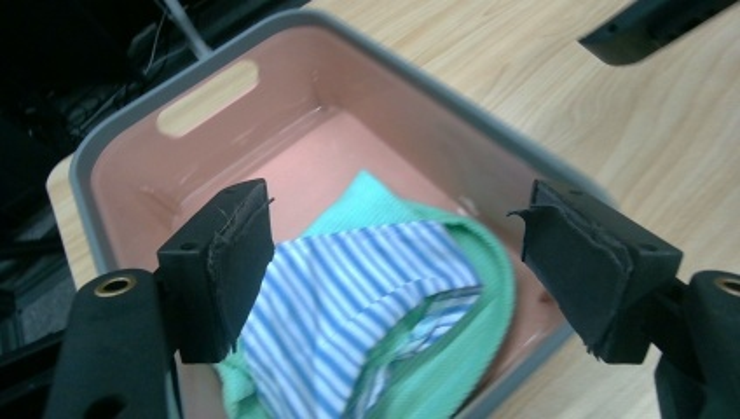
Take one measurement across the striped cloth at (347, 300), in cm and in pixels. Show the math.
True size ≈ 13.1 cm
Edges: (253, 375), (442, 226)
Size in the image = sqrt((442 - 253)^2 + (375 - 226)^2) = 241 px
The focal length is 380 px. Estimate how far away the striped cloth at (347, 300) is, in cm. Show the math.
Distance = focal length * true size / size in the image = 380 * 13.1 / 241 = 20.7 cm
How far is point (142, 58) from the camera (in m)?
1.629
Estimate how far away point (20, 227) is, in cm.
125.1
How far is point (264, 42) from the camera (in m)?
0.276
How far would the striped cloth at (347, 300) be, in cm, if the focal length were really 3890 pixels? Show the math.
Distance = focal length * true size / size in the image = 3890 * 13.1 / 241 = 211.4 cm
